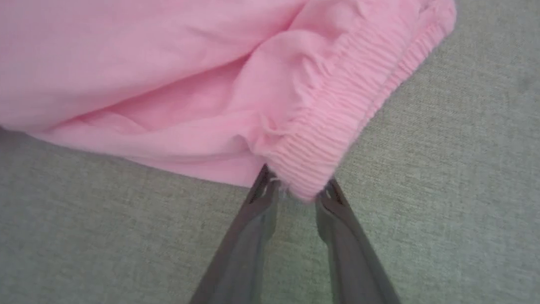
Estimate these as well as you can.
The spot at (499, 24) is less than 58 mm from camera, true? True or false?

False.

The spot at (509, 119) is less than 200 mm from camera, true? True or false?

True.

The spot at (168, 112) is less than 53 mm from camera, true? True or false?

False.

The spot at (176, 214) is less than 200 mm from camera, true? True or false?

True.

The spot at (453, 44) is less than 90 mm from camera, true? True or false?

False.

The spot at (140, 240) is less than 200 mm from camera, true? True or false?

True.

